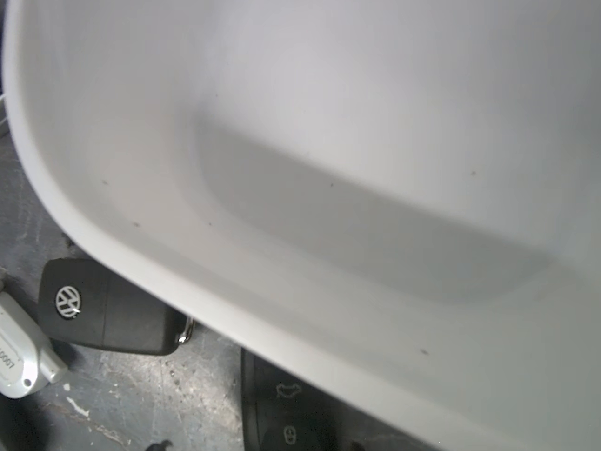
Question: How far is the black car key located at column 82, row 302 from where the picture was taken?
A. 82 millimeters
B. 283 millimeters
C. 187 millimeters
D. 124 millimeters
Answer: D

